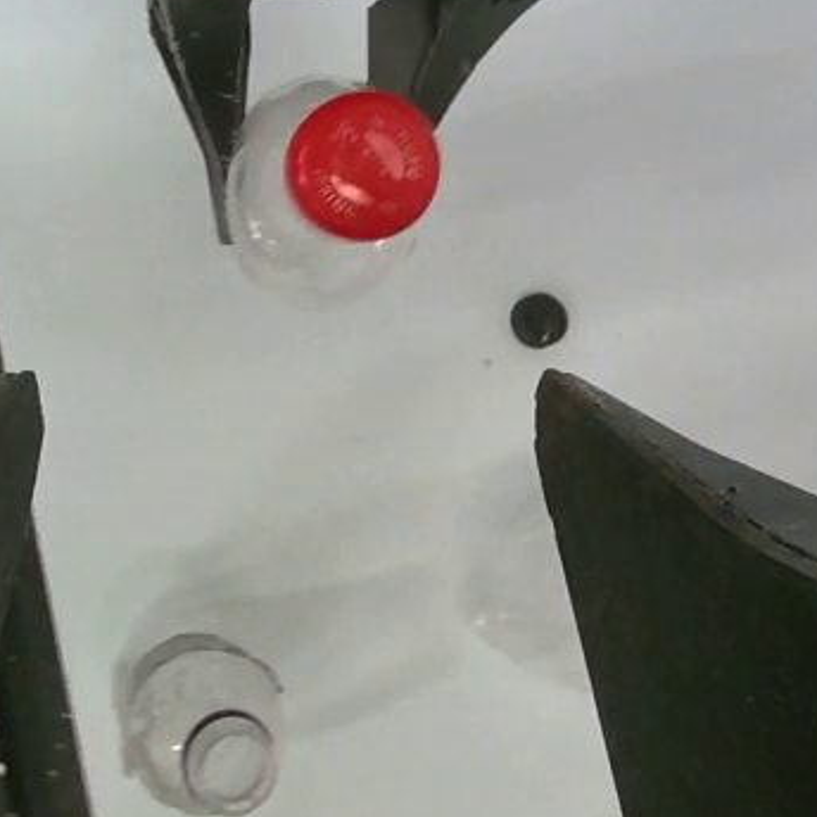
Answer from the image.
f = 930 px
[INFO] the red cap real width: 0.03 m
